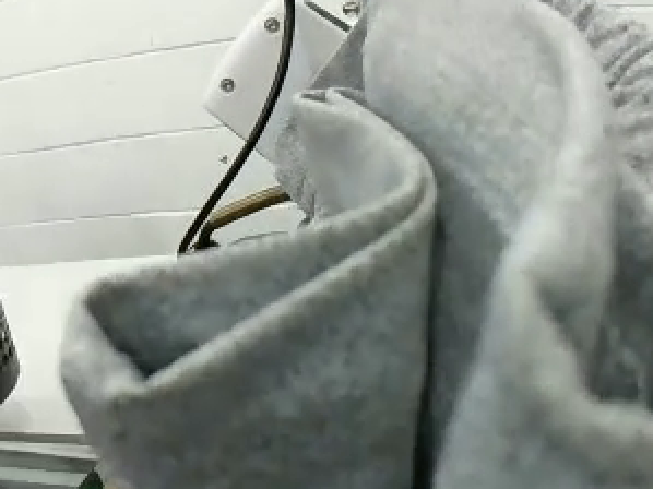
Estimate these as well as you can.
[request] Which one's nearer, the surface at [18, 474] or the surface at [29, 9]? Format: JSON
[reply] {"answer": "surface at [29, 9]"}
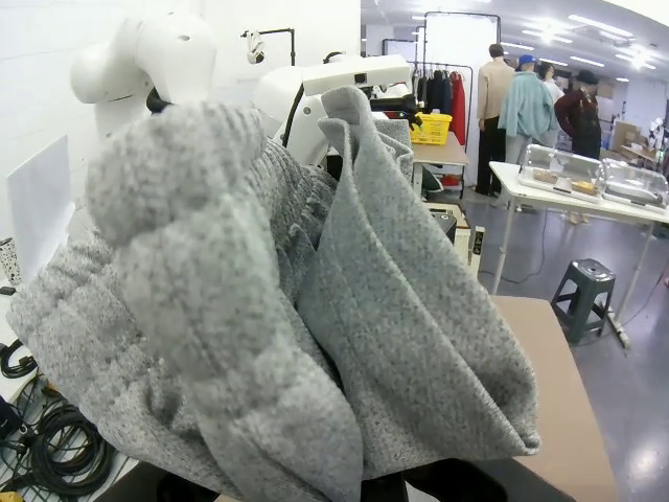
[request] Which one's nearer, the surface at [555, 332] or the brown table located at [555, 387]? Format: JSON
[reply] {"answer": "brown table located at [555, 387]"}
